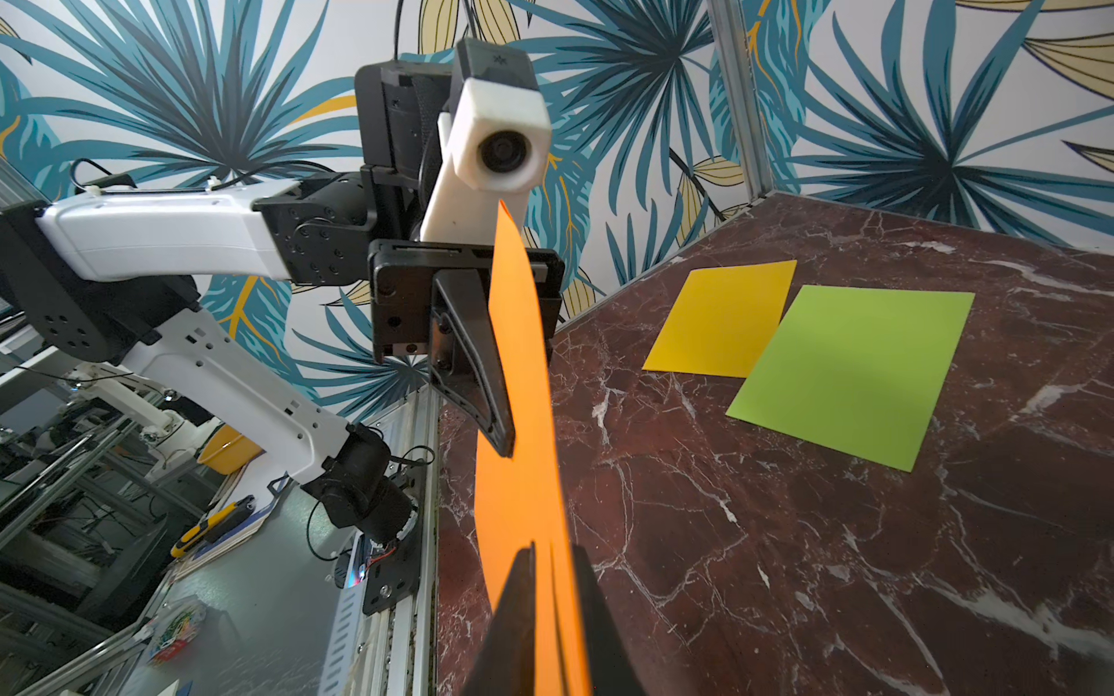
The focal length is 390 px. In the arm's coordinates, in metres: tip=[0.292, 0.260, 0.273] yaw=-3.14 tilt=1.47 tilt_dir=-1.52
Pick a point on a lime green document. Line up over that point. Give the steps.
Lime green document: pixel (845, 380)
Where the gripper would land: (549, 566)
Error right in the image ~ 0.202 m
Error up in the image ~ 0.252 m
Image right, in the arm's axes = (cos(yaw), sin(yaw)) = (cos(-3.14), sin(-3.14)) = (-1.000, -0.002)
Image up, in the arm's axes = (-sin(yaw), cos(yaw)) = (0.002, -1.000)
Move = error right * image right + error up * image up = 0.202 * (-1.000, -0.002) + 0.252 * (0.002, -1.000) = (-0.201, -0.252) m
New position = tip + move = (0.292, 0.260) + (-0.201, -0.252) = (0.091, 0.008) m
Length of the move = sqrt((-0.201)**2 + (-0.252)**2) = 0.322 m
Lined up before the move (within 0.02 m)? 0.322 >= 0.02, so no
